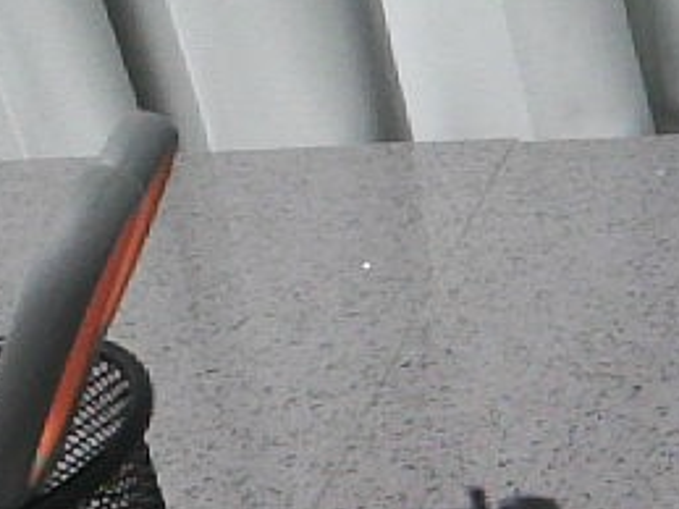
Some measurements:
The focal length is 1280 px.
The distance between the lens and the spot at column 486, row 234 is 56.1 centimeters.
The spot at column 614, row 242 is at a depth of 53.0 centimeters.
The estimated distance from the spot at column 614, row 242 to the spot at column 378, row 434 is 15.0 centimeters.
Measured in 3D, the distance from the spot at column 182, row 321 to the spot at column 486, row 234 is 13.5 centimeters.
Of the two, the spot at column 182, row 321 and the spot at column 638, row 135, the one nearest the camera is the spot at column 182, row 321.
